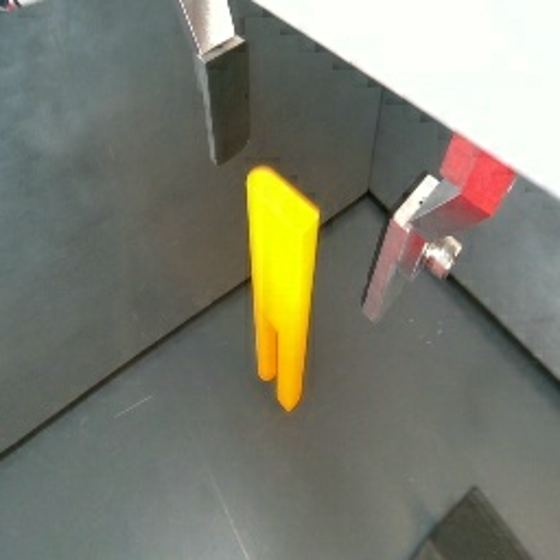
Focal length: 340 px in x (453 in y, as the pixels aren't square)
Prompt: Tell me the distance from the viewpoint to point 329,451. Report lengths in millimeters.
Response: ~256 mm.

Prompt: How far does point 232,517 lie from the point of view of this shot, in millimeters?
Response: ~236 mm.

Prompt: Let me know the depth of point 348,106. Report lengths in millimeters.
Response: ~355 mm.

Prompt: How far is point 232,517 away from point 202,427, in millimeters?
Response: ~55 mm.

